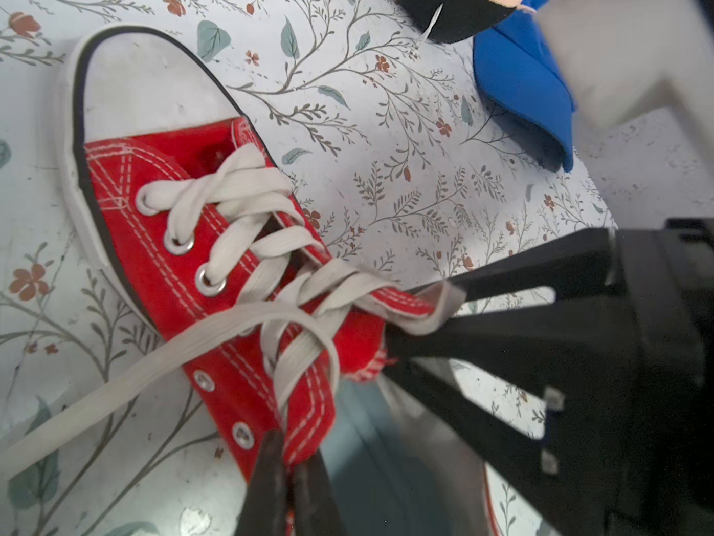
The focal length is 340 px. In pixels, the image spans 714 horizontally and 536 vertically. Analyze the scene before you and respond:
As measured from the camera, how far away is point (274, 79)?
0.659 ft

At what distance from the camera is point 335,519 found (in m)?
0.066

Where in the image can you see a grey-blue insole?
(388, 479)

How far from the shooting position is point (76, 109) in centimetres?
11.6

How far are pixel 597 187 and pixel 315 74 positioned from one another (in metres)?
0.518

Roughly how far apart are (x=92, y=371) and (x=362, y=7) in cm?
30.4

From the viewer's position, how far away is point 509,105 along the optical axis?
1.239 ft

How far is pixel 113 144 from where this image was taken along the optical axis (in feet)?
0.367

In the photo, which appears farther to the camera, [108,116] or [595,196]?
[595,196]

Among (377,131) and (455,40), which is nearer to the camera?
(377,131)

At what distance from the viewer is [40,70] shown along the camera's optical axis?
119mm

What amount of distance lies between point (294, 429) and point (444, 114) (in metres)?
0.293

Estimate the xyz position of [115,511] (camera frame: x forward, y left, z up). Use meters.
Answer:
(0.107, 0.082, -0.077)

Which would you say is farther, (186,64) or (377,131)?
(377,131)

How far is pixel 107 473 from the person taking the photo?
0.108m

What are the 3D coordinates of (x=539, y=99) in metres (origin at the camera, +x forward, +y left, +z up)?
(0.401, -0.190, 0.170)

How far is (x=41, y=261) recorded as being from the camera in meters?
0.107

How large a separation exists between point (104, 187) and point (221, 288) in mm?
54
